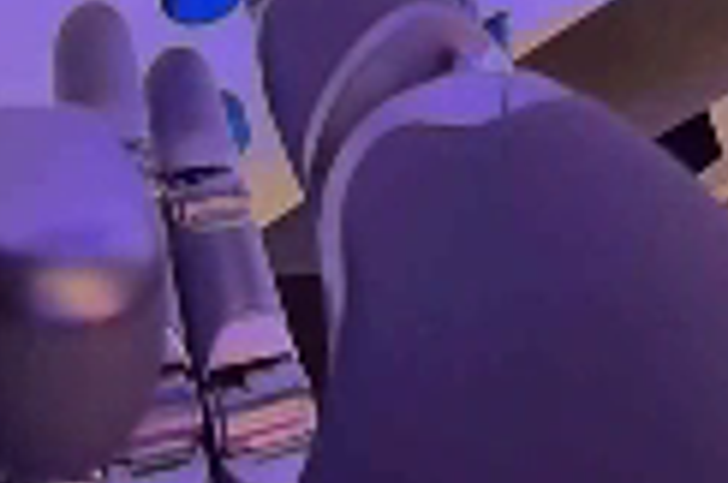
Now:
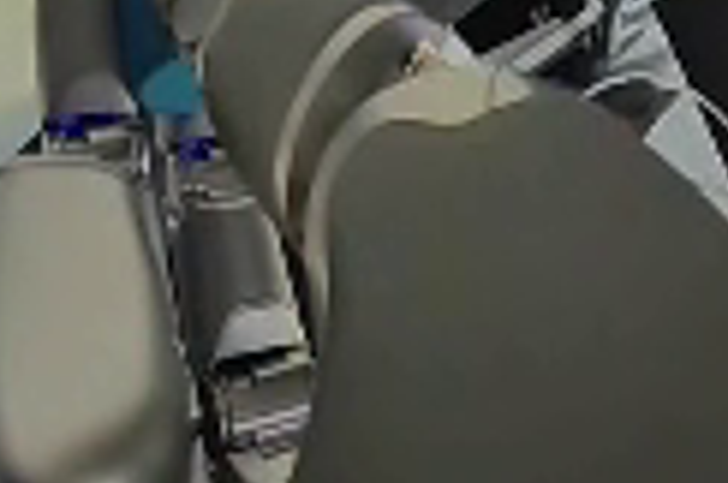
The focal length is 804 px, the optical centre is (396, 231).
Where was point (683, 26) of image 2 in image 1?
out of view
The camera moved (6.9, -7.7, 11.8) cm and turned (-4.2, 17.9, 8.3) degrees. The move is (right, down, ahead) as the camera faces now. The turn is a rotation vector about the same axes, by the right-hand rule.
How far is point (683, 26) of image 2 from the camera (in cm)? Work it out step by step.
Same point in image 1: out of view, so can't triangulate
Estimated depth ≈ 147.5 cm
